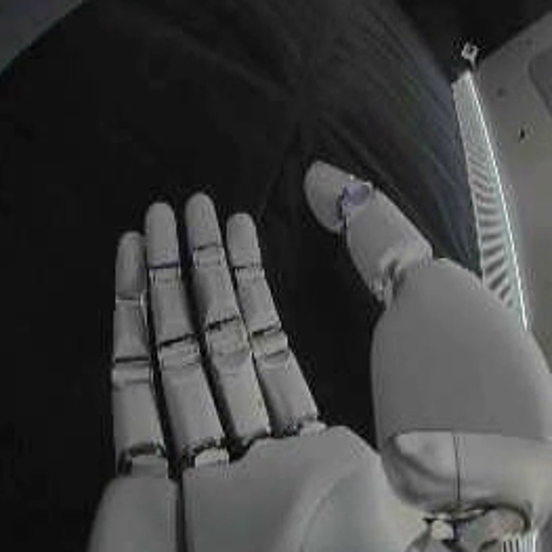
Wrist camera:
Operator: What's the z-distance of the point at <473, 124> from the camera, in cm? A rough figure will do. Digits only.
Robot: 200
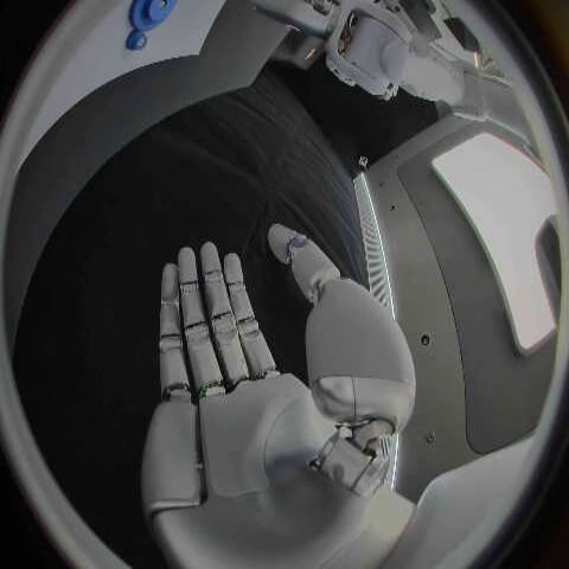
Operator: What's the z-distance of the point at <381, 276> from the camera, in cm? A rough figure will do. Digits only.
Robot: 165
